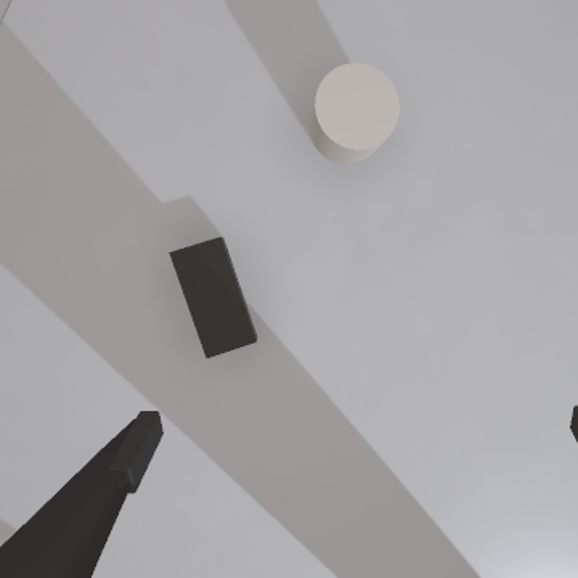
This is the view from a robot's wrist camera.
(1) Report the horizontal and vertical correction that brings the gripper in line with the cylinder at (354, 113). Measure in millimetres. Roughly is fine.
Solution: 7 to the left; 33 up
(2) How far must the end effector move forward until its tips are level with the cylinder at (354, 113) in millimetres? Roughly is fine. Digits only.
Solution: 281
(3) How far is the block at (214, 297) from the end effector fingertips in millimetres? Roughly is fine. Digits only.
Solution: 297
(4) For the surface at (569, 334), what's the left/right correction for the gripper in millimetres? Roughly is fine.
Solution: 173 to the right
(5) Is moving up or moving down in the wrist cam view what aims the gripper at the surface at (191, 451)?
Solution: down
